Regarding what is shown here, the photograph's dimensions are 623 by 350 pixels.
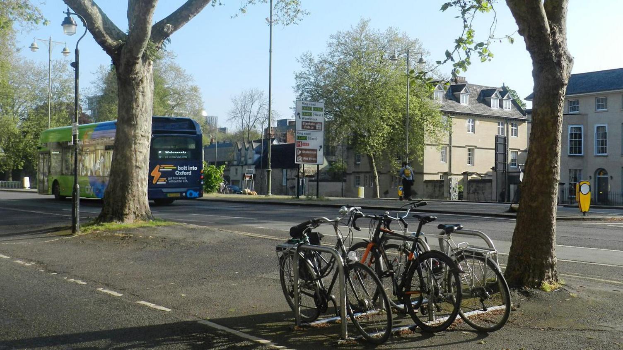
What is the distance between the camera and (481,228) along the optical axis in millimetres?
16719

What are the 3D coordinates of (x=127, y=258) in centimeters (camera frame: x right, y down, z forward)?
(-314, 143, 1055)

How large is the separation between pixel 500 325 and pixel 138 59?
11.0 metres

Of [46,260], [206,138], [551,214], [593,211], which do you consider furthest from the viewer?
[206,138]

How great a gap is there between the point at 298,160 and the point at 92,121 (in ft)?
175

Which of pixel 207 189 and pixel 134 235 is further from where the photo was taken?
pixel 207 189

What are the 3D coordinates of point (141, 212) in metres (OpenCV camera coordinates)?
(-4.10, 0.89, 14.85)

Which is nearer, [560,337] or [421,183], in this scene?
[560,337]

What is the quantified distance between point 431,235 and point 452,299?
122 centimetres

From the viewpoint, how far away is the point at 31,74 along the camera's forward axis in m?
63.2

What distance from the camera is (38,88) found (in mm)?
63781

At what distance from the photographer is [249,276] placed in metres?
8.84

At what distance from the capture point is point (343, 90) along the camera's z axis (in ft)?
172

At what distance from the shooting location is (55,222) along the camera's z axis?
56.5 feet

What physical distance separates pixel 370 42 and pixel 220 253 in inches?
1793

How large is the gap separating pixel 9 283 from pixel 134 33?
7050 millimetres

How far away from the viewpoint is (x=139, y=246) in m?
11.9

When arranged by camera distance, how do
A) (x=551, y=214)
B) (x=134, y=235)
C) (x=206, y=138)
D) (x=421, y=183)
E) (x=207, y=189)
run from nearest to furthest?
(x=551, y=214) < (x=134, y=235) < (x=207, y=189) < (x=421, y=183) < (x=206, y=138)

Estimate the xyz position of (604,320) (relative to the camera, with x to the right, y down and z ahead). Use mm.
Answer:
(2973, 1479, 6270)

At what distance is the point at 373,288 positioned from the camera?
549cm

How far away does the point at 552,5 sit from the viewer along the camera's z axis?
7574 millimetres

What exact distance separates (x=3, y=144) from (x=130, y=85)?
177 ft

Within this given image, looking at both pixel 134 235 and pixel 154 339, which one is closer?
pixel 154 339
